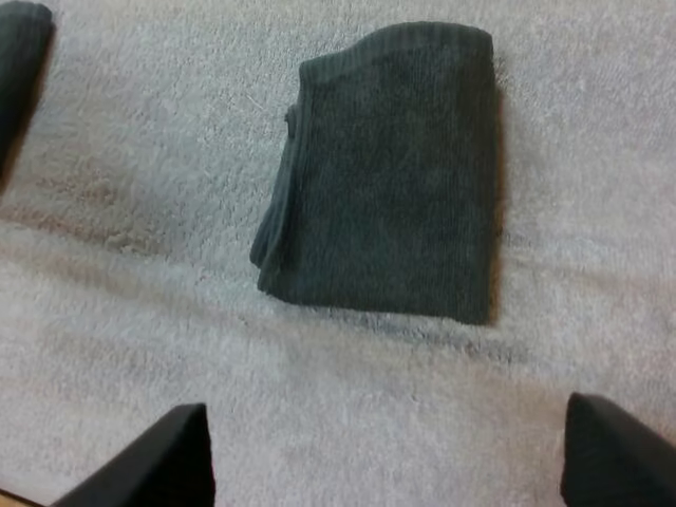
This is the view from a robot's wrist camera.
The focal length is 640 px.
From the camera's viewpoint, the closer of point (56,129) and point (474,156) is point (474,156).
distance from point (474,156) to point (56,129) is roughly 11.1 in
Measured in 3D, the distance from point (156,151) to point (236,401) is 6.5 in.
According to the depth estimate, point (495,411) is 12.0 in from the camera.
